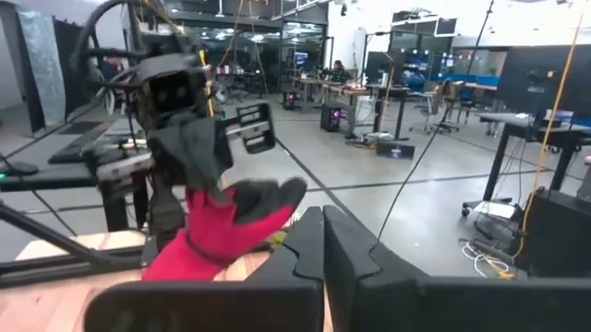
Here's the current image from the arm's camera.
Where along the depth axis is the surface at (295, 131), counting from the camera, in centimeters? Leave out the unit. 582
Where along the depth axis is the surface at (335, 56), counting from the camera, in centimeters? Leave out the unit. 621
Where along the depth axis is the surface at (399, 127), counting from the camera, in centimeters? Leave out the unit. 510
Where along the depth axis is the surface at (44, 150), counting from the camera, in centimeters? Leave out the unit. 127
